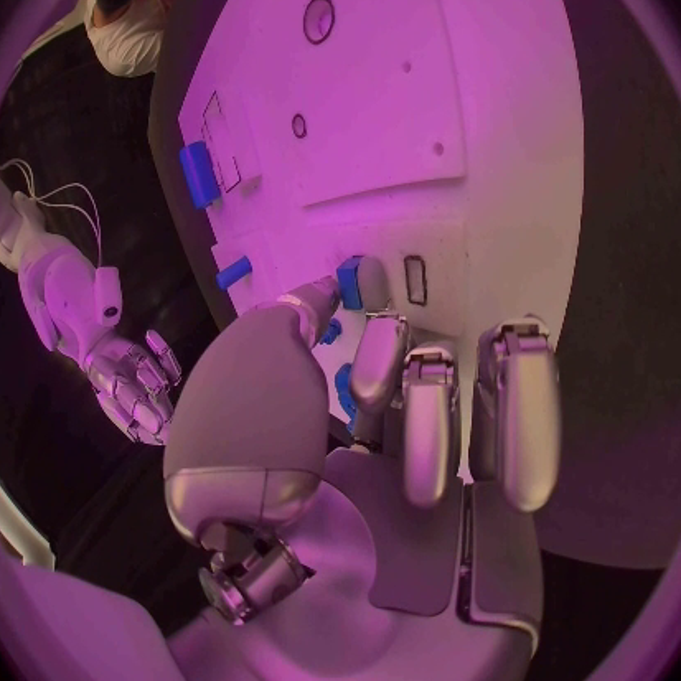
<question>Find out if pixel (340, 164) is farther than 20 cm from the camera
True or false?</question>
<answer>false</answer>
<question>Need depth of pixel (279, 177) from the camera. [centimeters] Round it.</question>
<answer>Around 14 cm.</answer>
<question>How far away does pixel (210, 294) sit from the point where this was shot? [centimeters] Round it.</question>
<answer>Its depth is about 48 cm.</answer>
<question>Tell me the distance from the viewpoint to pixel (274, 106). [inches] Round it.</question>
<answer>Roughly 4 in.</answer>
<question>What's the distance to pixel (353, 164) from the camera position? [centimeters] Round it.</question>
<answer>It's roughly 10 cm from the lens.</answer>
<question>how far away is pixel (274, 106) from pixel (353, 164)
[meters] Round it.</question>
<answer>My estimate is 0.07 m.</answer>
